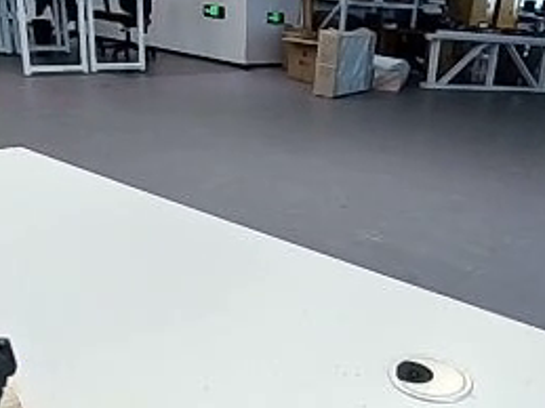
Q: Which is closest to the camera between the point at x=203, y=379 and the point at x=449, y=324?
A: the point at x=203, y=379
Q: Which object, the point at x=173, y=272 or the point at x=308, y=329, has more distance to the camera?
A: the point at x=173, y=272
Q: Is the point at x=5, y=245 in excess of 25 centimeters from the lens?
A: yep
Q: I want to know how far the point at x=449, y=324 is from the point at x=358, y=402. Measure in cm.
A: about 13.9 centimeters
Q: camera to the point at x=472, y=377 distance pls
Measure in cm.
A: about 42.0 centimeters
Q: If I'm looking through this camera, how far away is the point at x=358, y=402? Measure in cm.
A: about 38.8 centimeters
